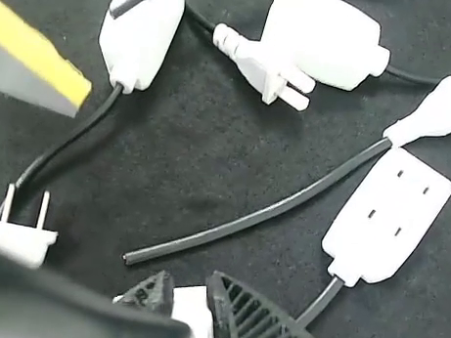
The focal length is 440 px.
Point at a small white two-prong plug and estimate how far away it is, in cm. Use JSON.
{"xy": [267, 72], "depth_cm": 18.7}
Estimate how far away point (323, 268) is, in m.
0.182
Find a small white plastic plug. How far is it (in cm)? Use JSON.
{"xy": [449, 109], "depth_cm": 19.5}
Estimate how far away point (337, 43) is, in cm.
19.0
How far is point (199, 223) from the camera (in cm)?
18.3
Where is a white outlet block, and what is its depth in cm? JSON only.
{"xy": [388, 214], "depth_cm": 17.0}
